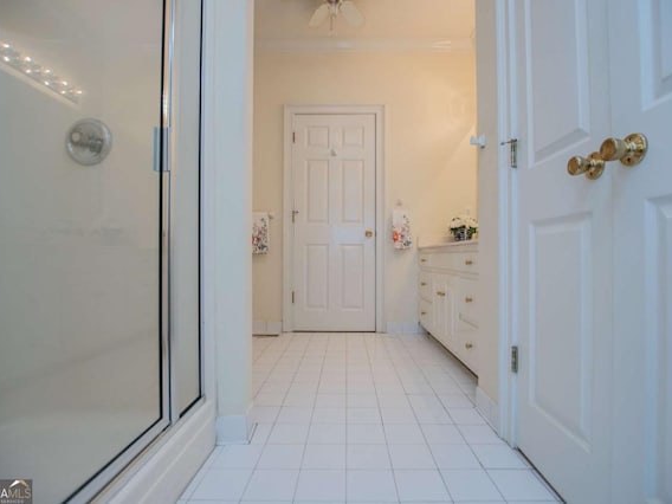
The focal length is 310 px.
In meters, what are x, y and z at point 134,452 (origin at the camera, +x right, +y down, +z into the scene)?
(-0.52, 0.52, 0.81)

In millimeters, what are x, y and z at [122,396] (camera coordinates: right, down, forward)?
(-743, 504, 1087)

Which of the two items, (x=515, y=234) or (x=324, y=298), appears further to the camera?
(x=324, y=298)

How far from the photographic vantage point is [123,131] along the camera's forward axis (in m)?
1.26

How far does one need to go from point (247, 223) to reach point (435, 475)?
3.72 feet

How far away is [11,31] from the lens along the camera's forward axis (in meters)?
1.07

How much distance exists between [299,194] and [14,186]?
7.01ft

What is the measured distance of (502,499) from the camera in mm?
905

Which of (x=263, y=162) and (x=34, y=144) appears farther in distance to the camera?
(x=263, y=162)

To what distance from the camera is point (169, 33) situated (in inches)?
44.0

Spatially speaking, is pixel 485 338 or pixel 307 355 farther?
pixel 307 355

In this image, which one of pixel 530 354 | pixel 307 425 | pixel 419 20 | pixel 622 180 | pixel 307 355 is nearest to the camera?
pixel 622 180

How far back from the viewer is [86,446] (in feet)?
2.90

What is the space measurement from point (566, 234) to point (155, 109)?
1.39 meters

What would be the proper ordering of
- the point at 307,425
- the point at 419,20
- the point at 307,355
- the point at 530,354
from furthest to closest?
the point at 419,20 > the point at 307,355 > the point at 307,425 > the point at 530,354

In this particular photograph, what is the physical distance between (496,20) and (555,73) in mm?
533

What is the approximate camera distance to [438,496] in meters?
0.92

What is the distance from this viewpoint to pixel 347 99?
3.03m

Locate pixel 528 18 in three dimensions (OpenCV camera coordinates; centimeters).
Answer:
(66, -81, 107)

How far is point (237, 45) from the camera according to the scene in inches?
49.4

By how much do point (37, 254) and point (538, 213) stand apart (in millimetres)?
1683

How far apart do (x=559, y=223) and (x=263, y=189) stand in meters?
2.59

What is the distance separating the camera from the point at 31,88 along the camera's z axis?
1.12 meters
